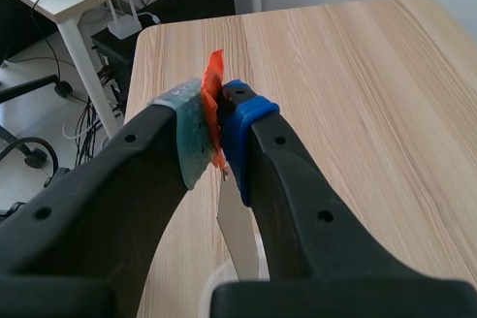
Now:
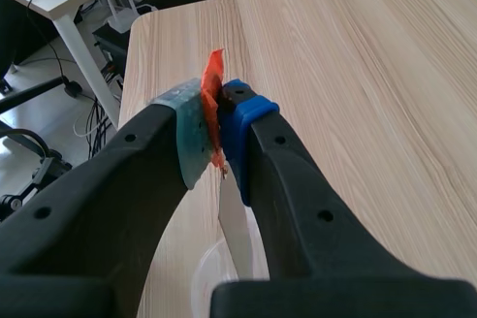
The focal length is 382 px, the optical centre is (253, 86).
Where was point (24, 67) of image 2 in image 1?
[15, 63]
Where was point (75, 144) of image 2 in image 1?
[62, 146]
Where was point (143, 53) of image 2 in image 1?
[148, 66]
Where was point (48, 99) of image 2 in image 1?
[37, 97]
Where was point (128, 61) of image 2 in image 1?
[133, 73]
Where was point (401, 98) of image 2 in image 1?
[398, 131]
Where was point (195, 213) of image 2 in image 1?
[195, 231]
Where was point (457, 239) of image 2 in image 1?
[445, 273]
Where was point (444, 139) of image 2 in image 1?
[436, 174]
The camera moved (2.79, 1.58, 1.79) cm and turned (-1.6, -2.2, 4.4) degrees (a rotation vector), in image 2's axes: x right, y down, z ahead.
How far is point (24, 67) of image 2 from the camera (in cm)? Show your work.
Same point in image 1: (15, 63)
Lens distortion: small
Without the rotation = (15, 63) rotated by (1.6, 2.2, -4.4) degrees = (33, 70)
Parallax in x = 33 − 24 = 9 px, too small to triangulate
Depth ≈ 190.2 cm
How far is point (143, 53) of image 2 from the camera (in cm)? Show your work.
Same point in image 1: (148, 66)
Lens distortion: small
Without the rotation = (148, 66) rotated by (1.6, 2.2, -4.4) degrees = (162, 63)
Parallax in x = 162 − 143 = 19 px
Pixels from centre = 162 − 253 = -91 px
Depth = (focal length × move right − pixels from centre × move ahead) ÷ parallax = (382 × 2.79 − (-91) × 1.79) ÷ 19 = (1065.78 − (-162.89)) ÷ 19 = 1228.67 ÷ 19 = 64.7 cm
